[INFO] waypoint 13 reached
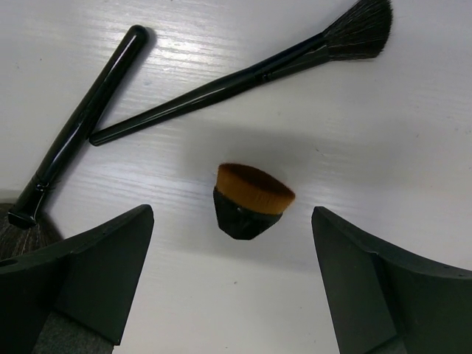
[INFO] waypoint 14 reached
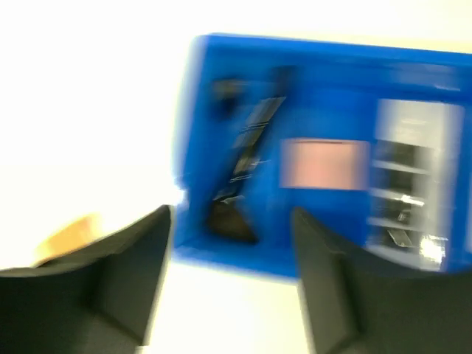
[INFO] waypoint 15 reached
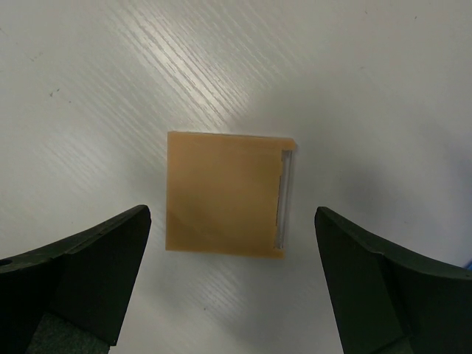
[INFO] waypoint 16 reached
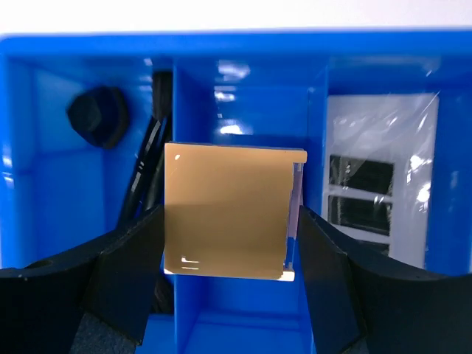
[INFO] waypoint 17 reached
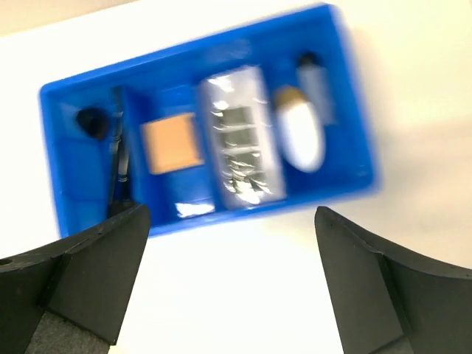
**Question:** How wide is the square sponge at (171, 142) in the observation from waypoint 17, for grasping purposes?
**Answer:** The square sponge at (171, 142) in the observation from waypoint 17: about 6.5 centimetres.

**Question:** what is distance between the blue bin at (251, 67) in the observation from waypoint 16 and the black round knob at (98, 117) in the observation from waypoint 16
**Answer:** Best guess: 10.6 centimetres.

